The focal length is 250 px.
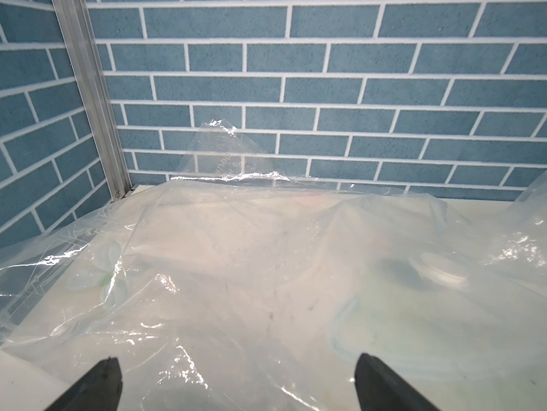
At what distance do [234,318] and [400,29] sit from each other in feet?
1.31

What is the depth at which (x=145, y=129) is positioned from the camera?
16.01 inches

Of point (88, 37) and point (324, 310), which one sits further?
point (88, 37)

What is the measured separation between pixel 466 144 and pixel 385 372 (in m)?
0.48

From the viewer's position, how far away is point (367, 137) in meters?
0.43

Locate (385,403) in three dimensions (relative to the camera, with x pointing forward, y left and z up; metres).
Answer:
(0.081, -0.034, -0.057)

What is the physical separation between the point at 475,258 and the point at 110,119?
0.55m

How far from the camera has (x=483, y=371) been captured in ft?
0.75

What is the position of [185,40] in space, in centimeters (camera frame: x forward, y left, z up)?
(34.7, 12.9, 22.3)

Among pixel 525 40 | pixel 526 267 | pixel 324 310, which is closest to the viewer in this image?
pixel 324 310

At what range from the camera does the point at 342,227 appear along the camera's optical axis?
355mm

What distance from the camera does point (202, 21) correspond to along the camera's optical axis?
0.34 m

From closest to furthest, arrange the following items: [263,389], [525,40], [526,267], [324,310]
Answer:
[263,389] < [324,310] < [526,267] < [525,40]

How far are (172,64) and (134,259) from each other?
0.891 ft

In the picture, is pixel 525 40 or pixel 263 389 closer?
pixel 263 389

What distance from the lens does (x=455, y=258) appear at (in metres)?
0.32

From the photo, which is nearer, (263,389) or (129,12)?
(263,389)

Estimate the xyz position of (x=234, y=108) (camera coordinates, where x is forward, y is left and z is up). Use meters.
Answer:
(0.398, 0.064, 0.146)

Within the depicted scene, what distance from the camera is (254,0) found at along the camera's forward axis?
1.085ft

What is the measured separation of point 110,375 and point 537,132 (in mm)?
621

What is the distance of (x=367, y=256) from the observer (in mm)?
318

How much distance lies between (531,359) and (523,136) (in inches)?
14.17

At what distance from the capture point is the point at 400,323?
254mm
